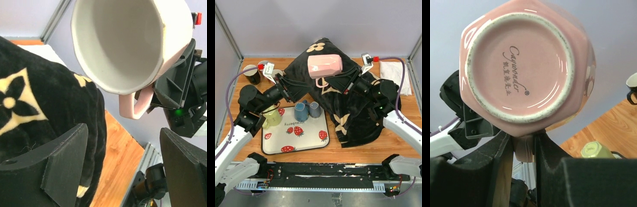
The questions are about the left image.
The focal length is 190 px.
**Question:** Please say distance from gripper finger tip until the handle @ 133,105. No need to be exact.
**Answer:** roughly 3 centimetres

